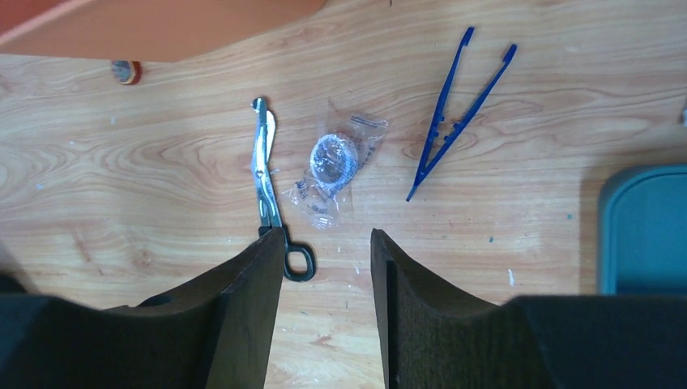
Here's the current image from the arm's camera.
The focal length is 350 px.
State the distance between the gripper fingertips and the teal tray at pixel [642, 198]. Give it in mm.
about 175 mm

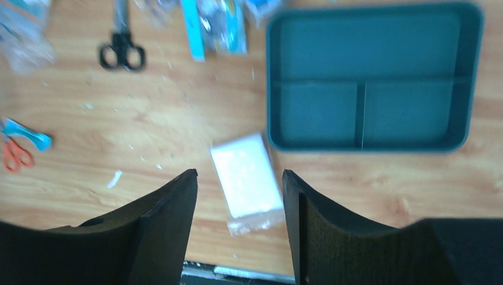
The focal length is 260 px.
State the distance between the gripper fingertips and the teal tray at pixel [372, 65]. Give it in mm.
about 233 mm

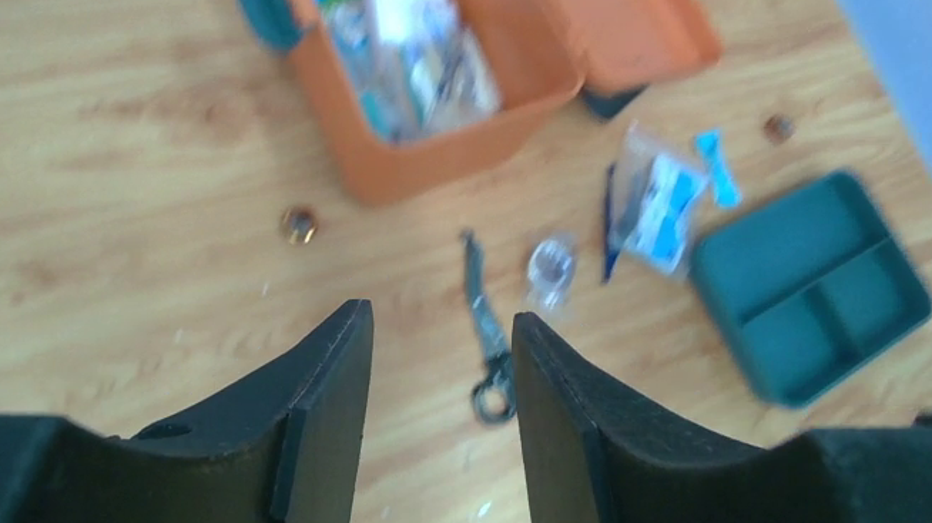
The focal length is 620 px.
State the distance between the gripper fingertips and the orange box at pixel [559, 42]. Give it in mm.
about 317 mm

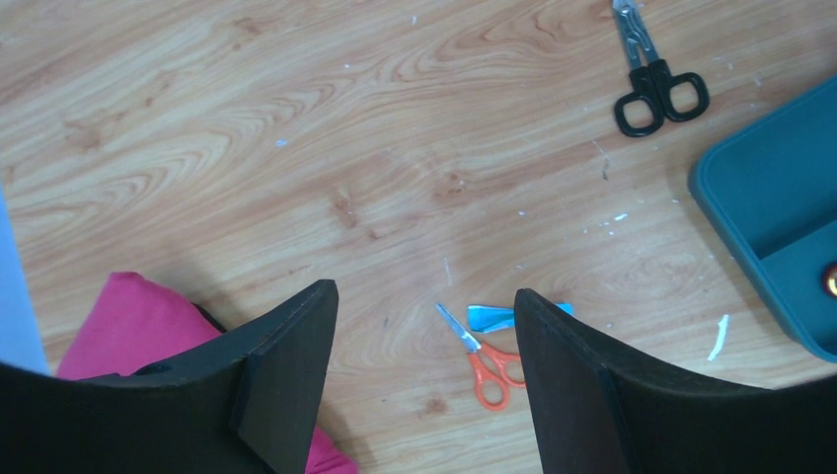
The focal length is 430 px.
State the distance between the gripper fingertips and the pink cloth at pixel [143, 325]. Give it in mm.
about 265 mm

